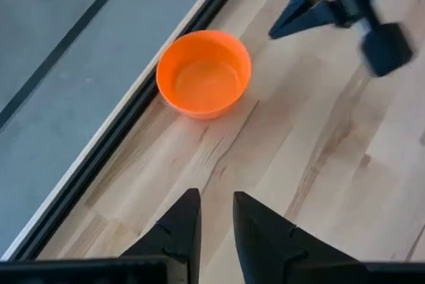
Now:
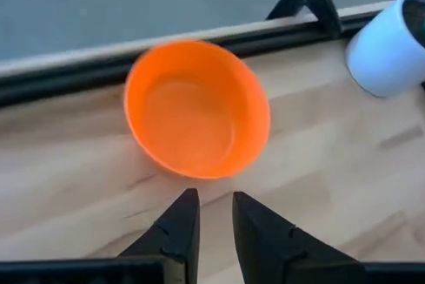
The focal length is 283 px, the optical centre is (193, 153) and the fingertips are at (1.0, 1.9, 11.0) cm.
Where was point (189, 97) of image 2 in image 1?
[198, 70]
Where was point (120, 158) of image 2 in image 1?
[184, 130]
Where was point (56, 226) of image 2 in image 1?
[179, 183]
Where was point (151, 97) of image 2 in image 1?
[177, 87]
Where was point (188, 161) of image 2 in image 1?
[220, 103]
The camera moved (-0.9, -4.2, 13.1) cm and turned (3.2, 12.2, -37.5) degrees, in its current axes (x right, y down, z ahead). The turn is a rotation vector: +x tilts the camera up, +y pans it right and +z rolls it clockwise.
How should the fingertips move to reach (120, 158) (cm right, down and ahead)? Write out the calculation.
Match in image 1: (184, 130)
Lens distortion: small
With the camera's turn undone = (184, 130) rotated by (-3.2, -12.2, 37.5) degrees = (138, 124)
Parallax in y = 124 - 158 = -34 px
Pixels from centre = 124 - 153 = -29 px
Depth = (focal length × move down - pixels from centre × move ahead) / parallax = (283 × (-4.2) - (-29) × 13.1) / (-34) = (-1188.6 - (-379.9)) / (-34) = -808.7 / (-34) = 23.8 cm
Right of the camera = (x - centre x) × depth / focal length = (120 - 193) × 23.8 / 283 = -6.1 cm
Down from the camera = (y - centre y) × depth / focal length = (158 - 153) × 23.8 / 283 = 0.4 cm
From the fingertips = (right, down, depth) - fingertips = (-6.1, 0.4, 23.8) - (1.0, 1.9, 11.0) = (-7.1, -1.5, 12.8) cm
Is that point where the fingertips would close? no
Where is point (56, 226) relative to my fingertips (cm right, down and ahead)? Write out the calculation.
Match in image 1: (179, 183)
Lens distortion: small
With the camera's turn undone = (179, 183) rotated by (-3.2, -12.2, 37.5) degrees = (100, 164)
Parallax in y = 164 - 226 = -62 px
Pixels from centre = 164 - 153 = 11 px
Depth = (focal length × move down - pixels from centre × move ahead) / parallax = (283 × (-4.2) - 11 × 13.1) / (-62) = (-1188.6 - 144.1) / (-62) = -1332.7 / (-62) = 21.5 cm
Right of the camera = (x - centre x) × depth / focal length = (56 - 193) × 21.5 / 283 = -10.4 cm
Down from the camera = (y - centre y) × depth / focal length = (226 - 153) × 21.5 / 283 = 5.5 cm
From the fingertips = (right, down, depth) - fingertips = (-10.4, 5.5, 21.5) - (1.0, 1.9, 11.0) = (-11.4, 3.6, 10.5) cm
Is that point where the fingertips would close? no
